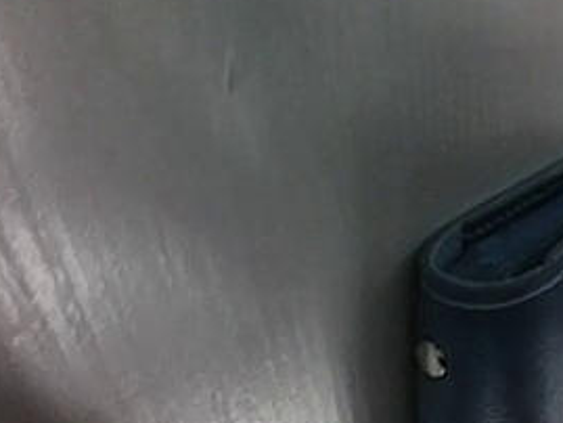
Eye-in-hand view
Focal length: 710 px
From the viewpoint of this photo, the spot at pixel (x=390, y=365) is 12.0 cm away.
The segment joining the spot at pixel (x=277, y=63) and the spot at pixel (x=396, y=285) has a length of 4.6 cm.
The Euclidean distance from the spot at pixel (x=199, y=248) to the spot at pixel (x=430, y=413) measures 5.9 cm.
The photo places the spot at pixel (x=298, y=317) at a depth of 10.1 cm.
